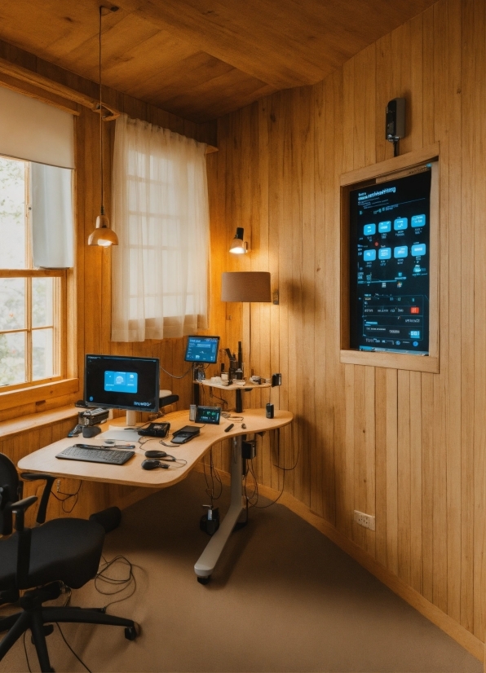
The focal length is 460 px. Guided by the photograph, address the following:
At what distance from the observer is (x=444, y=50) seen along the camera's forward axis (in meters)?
2.26

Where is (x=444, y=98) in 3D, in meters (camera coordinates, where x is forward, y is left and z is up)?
(2.26, -0.98, 1.16)

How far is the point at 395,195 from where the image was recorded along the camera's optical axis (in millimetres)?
2582

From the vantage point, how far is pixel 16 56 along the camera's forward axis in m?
2.77

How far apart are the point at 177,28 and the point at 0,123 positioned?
45.7 inches

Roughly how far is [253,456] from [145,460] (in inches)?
43.4

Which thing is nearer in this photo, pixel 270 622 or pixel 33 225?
pixel 270 622

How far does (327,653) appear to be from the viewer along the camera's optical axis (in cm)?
211

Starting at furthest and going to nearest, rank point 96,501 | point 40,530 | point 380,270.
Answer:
1. point 96,501
2. point 380,270
3. point 40,530

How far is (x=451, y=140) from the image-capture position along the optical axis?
7.35ft

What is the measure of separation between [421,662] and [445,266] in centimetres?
182

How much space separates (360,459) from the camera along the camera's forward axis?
283 cm

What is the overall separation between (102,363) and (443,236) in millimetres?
2065

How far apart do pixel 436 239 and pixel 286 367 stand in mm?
1445

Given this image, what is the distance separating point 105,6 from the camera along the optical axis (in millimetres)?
2453

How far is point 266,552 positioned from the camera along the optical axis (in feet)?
9.56

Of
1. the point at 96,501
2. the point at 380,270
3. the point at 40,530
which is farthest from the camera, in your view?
the point at 96,501

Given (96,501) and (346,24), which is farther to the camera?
(96,501)

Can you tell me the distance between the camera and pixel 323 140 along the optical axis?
3.02 m

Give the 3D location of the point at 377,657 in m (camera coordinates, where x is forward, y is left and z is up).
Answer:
(2.09, -0.60, -1.44)

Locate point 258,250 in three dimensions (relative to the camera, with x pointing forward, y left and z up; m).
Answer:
(3.62, -0.12, 0.67)

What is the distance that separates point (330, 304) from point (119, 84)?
2.14 m

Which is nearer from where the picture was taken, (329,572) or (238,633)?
(238,633)
